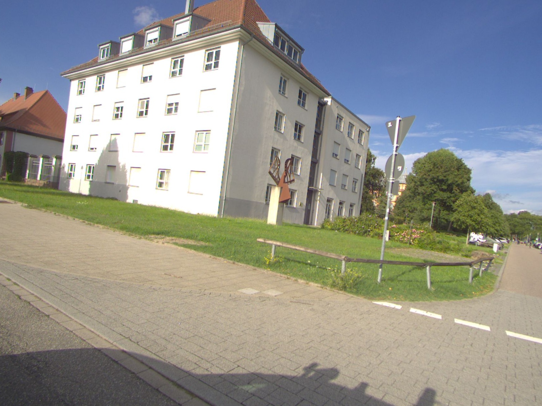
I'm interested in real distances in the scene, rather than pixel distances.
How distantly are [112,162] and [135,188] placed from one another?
4366mm

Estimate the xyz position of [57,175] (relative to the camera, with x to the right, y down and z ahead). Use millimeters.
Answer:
(-22748, -2838, 36836)

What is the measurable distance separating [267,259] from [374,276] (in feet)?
8.78

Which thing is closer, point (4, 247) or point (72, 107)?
point (4, 247)

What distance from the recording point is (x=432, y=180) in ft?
222

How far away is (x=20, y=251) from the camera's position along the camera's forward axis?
23.4ft

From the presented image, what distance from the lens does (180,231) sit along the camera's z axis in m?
12.0

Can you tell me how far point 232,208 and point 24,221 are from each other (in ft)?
40.4

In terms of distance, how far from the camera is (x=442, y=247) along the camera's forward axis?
2180cm

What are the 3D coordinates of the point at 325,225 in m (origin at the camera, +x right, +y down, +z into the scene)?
(4.38, 1.77, 26.84)

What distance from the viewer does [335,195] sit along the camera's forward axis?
3431 cm

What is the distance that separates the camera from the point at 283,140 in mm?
26293

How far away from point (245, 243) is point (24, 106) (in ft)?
187

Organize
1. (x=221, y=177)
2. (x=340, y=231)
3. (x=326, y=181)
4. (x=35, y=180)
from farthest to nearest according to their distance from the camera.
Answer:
(x=35, y=180) > (x=326, y=181) > (x=340, y=231) > (x=221, y=177)

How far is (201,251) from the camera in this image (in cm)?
893

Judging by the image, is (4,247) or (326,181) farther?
(326,181)

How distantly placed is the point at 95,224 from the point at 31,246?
4648mm

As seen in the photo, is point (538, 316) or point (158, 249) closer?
point (538, 316)

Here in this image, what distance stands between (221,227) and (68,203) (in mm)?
9622

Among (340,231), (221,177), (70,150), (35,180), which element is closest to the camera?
(221,177)

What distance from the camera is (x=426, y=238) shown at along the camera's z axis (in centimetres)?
2606

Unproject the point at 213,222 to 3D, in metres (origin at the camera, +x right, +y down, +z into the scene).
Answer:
(-3.02, 0.99, 17.80)

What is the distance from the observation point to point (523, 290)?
32.2ft
